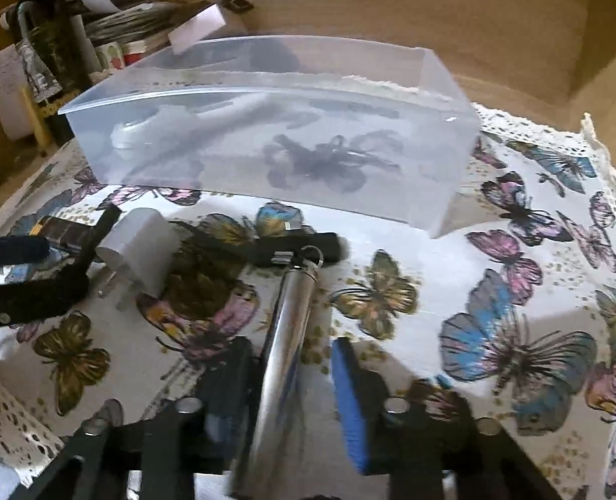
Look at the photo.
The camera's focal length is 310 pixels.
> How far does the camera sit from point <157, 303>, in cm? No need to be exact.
14 cm.
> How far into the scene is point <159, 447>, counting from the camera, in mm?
54 mm.
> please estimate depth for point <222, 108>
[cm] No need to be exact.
14 cm.
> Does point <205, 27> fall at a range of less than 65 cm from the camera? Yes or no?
Yes.
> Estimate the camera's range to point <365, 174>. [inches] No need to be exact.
6 in.
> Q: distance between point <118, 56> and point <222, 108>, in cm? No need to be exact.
26 cm.
